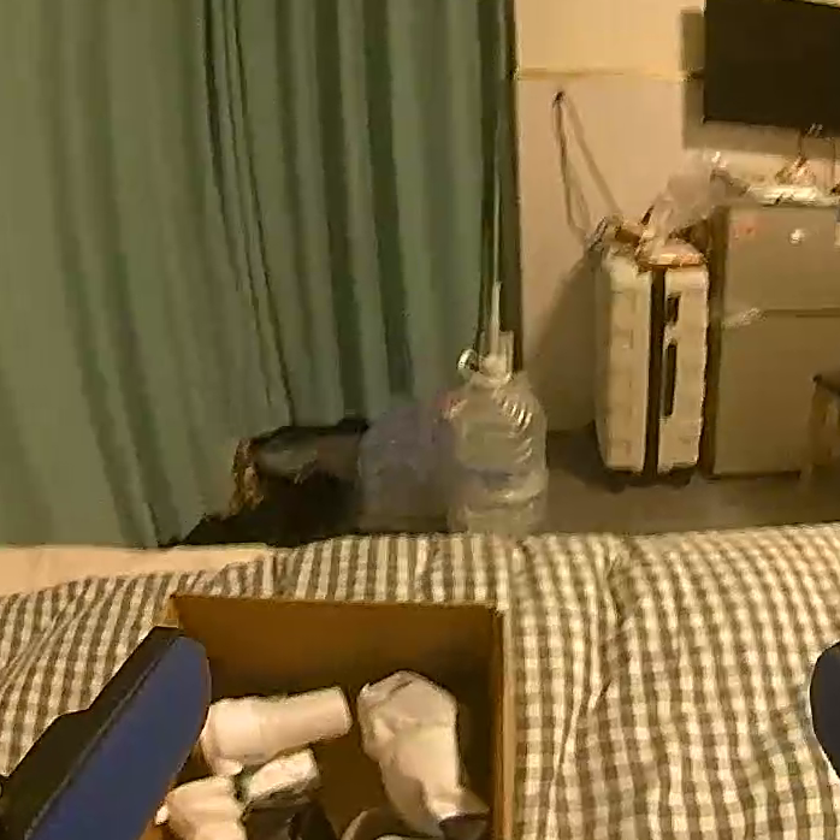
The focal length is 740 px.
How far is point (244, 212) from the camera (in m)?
2.050
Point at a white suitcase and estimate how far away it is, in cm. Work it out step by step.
Pixel: (650, 326)
Edges: (596, 363), (706, 366)
Size in pixels = √((706 - 596)² + (366 - 363)²) = 110 px
Physical size ≈ 30.7 cm
Distance from the camera = focal length × physical size / size in pixels = 740 × 30.7 / 110 = 206.5 cm
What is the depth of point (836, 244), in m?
1.908
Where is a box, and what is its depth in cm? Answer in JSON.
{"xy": [262, 646], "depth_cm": 45.6}
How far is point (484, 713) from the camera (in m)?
0.480
